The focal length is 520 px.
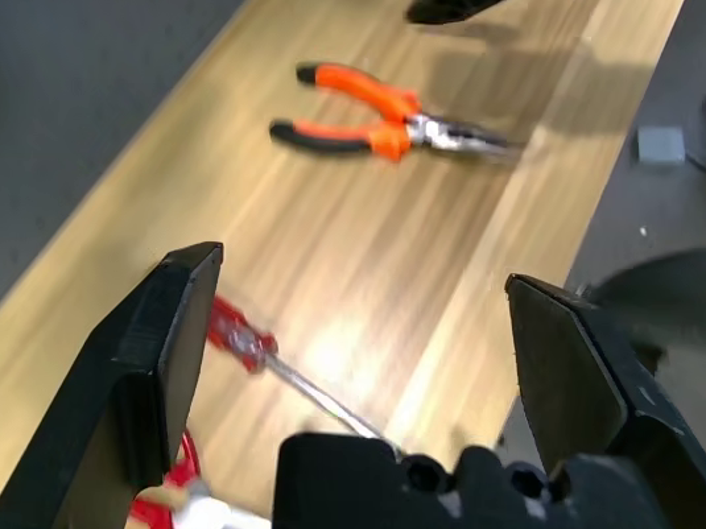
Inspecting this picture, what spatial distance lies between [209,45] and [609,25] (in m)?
0.289

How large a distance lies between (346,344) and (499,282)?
0.093m

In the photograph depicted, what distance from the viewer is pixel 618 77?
0.342 m

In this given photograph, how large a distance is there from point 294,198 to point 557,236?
161 millimetres

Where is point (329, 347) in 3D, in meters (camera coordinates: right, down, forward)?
(-0.014, 0.047, 0.294)

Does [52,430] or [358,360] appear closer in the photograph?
[52,430]

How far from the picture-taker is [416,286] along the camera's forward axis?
0.301m

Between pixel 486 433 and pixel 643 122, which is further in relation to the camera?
pixel 643 122

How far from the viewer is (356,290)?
305 mm

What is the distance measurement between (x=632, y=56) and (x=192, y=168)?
30.7cm

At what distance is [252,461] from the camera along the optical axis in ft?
0.904

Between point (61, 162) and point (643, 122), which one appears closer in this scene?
point (61, 162)

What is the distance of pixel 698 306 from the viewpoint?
40.6 cm

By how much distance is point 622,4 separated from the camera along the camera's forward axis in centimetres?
36.4

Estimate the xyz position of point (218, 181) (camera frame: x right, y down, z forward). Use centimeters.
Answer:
(-9.2, -5.6, 34.8)

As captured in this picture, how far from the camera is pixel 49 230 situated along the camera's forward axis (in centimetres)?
31.7

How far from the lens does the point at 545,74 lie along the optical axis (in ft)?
1.143

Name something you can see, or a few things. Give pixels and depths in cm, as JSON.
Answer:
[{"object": "red-handled scissors", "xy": [165, 511], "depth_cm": 26.8}]
